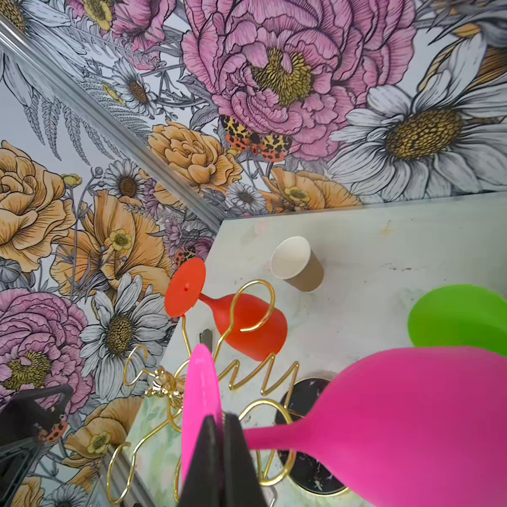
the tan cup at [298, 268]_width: 10.3 centimetres
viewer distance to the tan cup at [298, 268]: 53.2 centimetres
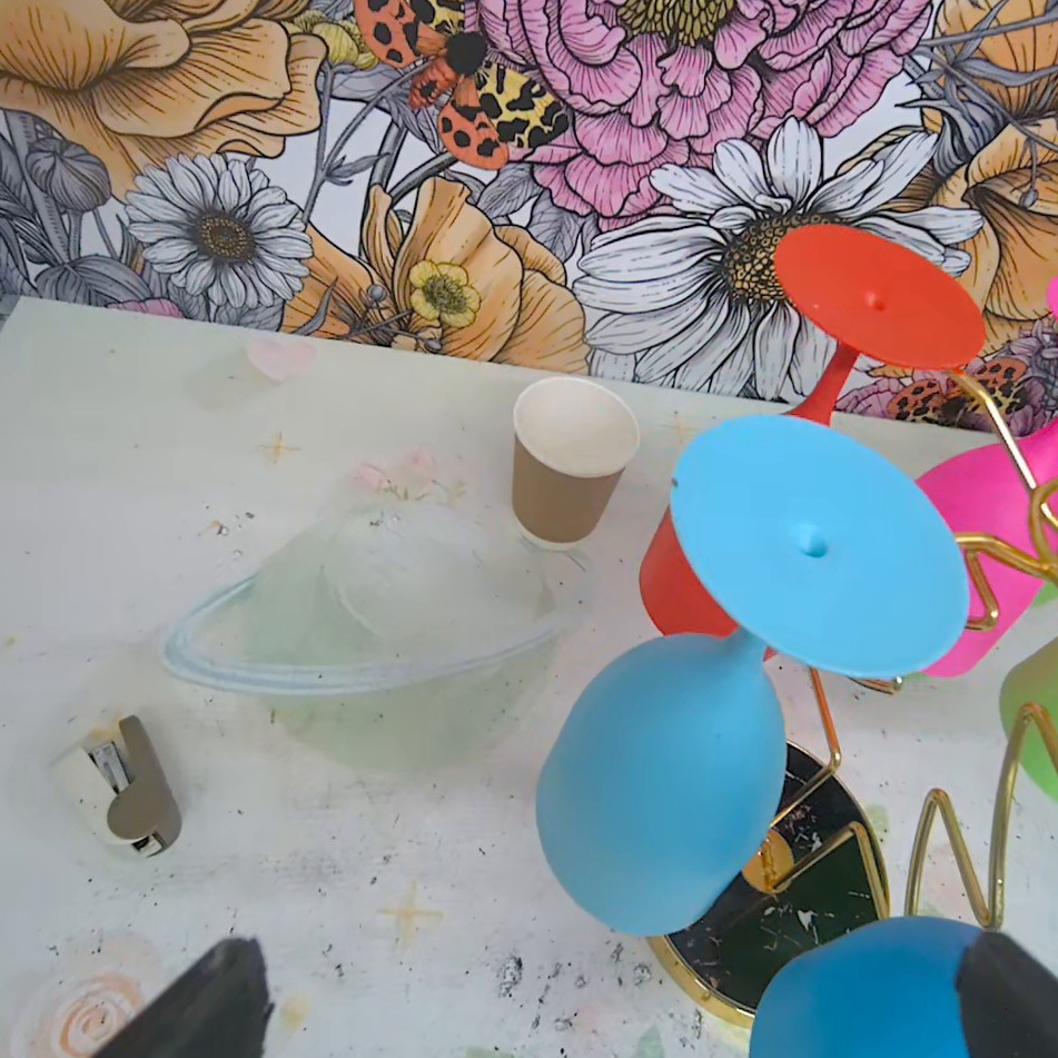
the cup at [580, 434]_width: 7.4 centimetres
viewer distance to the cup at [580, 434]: 50.8 centimetres
